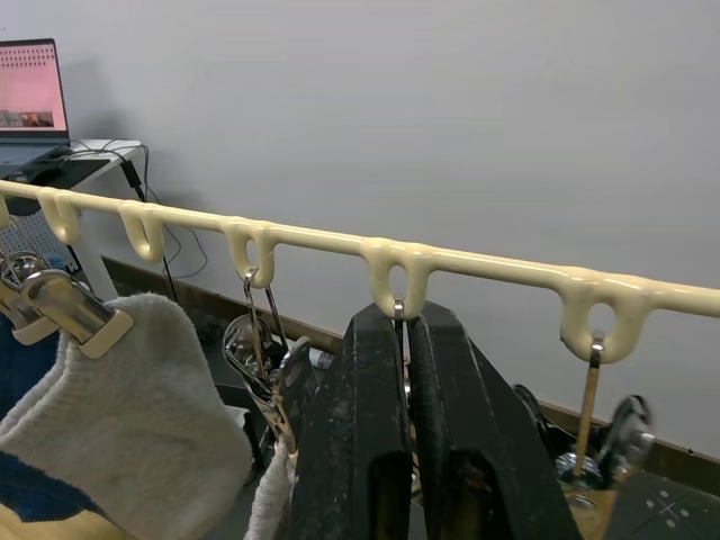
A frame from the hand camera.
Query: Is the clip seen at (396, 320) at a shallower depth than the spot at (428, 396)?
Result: No.
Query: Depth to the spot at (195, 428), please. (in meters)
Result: That's 0.204 m.
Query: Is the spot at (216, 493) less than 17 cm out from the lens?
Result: No.
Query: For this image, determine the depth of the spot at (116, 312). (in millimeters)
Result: 162 mm.
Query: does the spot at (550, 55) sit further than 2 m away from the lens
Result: No.
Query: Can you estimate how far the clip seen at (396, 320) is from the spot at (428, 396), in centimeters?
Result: Roughly 2.3 cm in a straight line.
